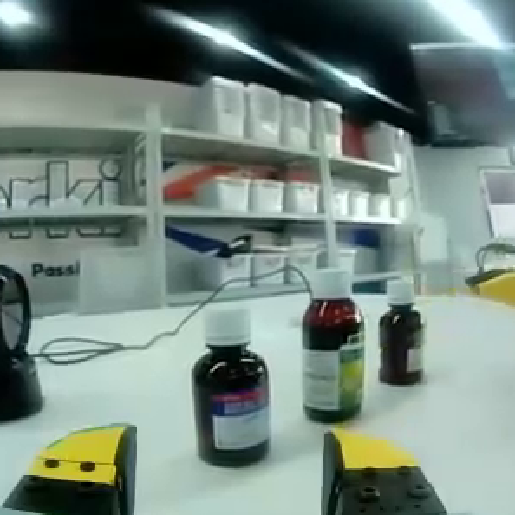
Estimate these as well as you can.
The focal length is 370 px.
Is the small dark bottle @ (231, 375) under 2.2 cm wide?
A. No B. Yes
A
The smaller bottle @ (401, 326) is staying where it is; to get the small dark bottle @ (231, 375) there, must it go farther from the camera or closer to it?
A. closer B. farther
B
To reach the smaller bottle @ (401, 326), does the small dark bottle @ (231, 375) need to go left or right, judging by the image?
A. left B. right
B
